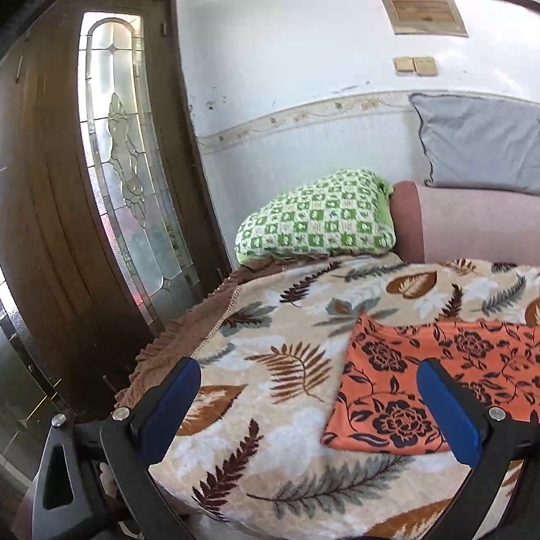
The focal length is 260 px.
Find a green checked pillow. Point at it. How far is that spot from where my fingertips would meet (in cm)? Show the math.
Where the fingertips would meet: pixel (306, 352), depth ≈ 13.1 cm
Green checked pillow: pixel (317, 216), depth ≈ 74.7 cm
Forward = object depth − fingertip depth = 74.7 − 13.1 = 61.6 cm
Right of the fingertips ≈ 3.0 cm
Down from the fingertips ≈ -24.3 cm
Distance = √(forward² + right² + down²) = √(61.6² + 3.0² + (-24.3)²) = 66.3 cm
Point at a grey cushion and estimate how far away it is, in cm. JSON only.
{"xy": [487, 150], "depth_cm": 62.9}
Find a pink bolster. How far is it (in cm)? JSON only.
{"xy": [487, 224], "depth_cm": 63.5}
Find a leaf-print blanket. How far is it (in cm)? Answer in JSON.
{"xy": [292, 362], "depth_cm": 45.3}
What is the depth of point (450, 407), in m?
0.073
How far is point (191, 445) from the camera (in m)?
0.311
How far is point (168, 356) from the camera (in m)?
0.498
